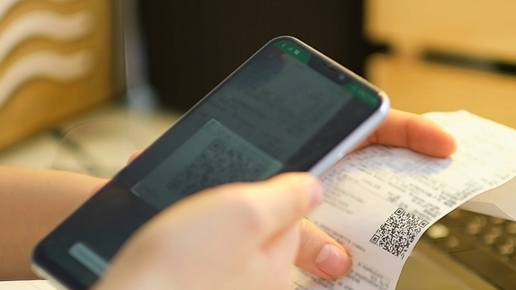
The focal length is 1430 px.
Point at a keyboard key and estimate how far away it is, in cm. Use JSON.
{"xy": [508, 279], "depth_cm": 65.9}
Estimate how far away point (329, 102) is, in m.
0.572
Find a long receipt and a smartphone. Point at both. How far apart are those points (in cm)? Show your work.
Long receipt: at (396, 224), depth: about 60.4 cm
Smartphone: at (221, 152), depth: about 57.3 cm
Gap in the image plane: about 7.7 cm
Depth gap = 60.4 - 57.3 = 3.1 cm
Straight-line distance = sqrt(gap in the image plane^2 + depth gap^2) = sqrt(7.7^2 + 3.1^2) = 8.3 cm
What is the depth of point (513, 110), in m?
0.975
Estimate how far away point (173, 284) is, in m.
0.495
